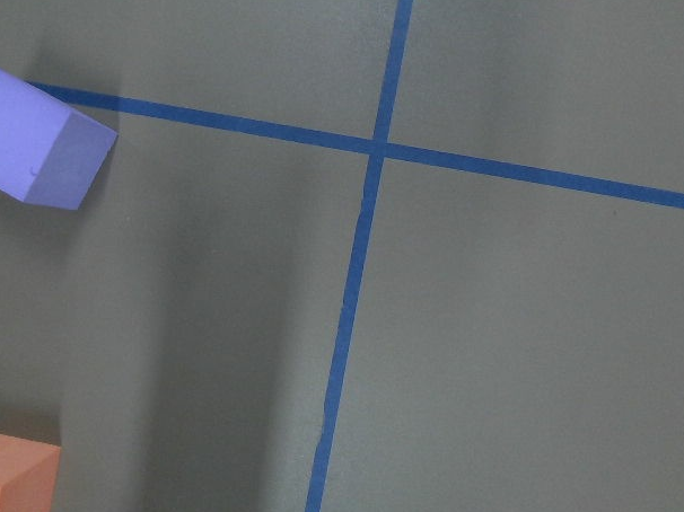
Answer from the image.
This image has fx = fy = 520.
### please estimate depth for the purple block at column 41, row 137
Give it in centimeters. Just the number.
29.8

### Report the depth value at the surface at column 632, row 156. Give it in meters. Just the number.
0.353

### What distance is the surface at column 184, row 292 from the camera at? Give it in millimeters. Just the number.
358

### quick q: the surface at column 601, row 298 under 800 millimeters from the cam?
yes

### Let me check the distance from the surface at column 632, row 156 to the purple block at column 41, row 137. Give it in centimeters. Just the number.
37.5

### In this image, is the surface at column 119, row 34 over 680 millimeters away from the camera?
no

